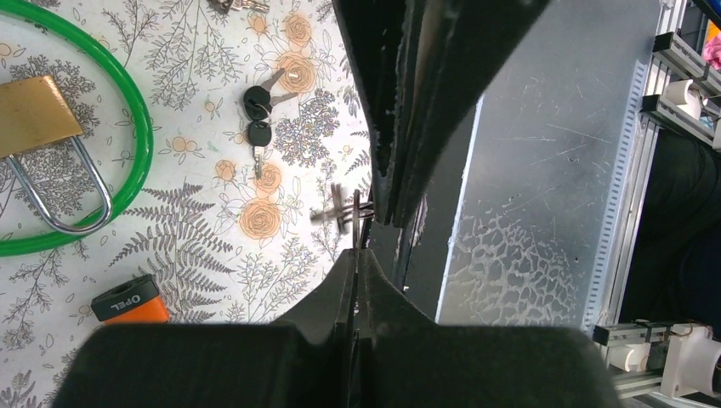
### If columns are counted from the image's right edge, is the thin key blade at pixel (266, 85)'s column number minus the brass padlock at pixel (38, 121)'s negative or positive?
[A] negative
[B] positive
[A] negative

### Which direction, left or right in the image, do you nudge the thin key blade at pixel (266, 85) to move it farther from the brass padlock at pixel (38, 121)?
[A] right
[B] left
[A] right

